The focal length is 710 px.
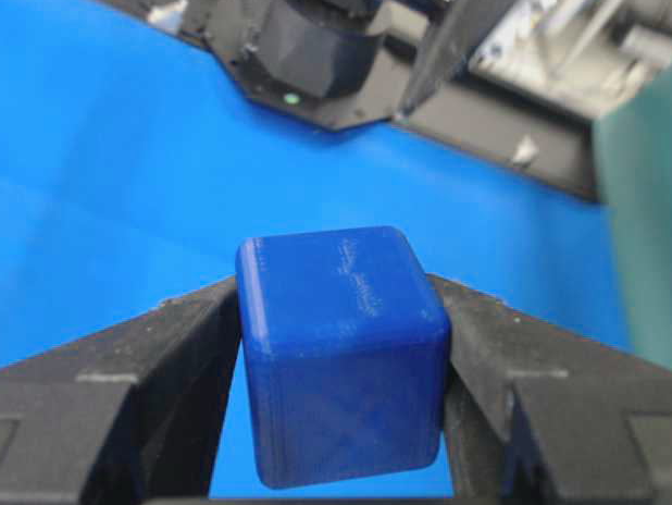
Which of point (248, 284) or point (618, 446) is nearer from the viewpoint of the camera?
point (618, 446)

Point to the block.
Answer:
(339, 354)

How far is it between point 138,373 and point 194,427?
3.4 cm

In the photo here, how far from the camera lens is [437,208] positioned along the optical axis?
67.2 centimetres

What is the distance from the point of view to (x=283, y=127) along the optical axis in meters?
0.66

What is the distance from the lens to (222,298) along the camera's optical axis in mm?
137

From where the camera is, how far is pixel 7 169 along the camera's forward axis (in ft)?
1.71

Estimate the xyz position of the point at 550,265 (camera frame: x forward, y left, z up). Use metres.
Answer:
(0.682, -0.207, -0.012)

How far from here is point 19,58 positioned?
582 millimetres

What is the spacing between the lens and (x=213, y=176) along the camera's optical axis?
0.59 meters

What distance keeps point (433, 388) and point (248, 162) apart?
1.682 ft

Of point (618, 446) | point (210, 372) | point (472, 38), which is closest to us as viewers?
point (618, 446)

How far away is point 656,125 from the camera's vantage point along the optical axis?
2.514ft

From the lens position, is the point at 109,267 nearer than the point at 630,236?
Yes

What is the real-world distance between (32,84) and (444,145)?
0.39 m

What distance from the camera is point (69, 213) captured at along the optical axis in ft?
1.70

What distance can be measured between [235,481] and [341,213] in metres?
0.26

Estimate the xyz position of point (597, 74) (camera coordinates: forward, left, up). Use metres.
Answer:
(2.125, -0.784, 0.533)
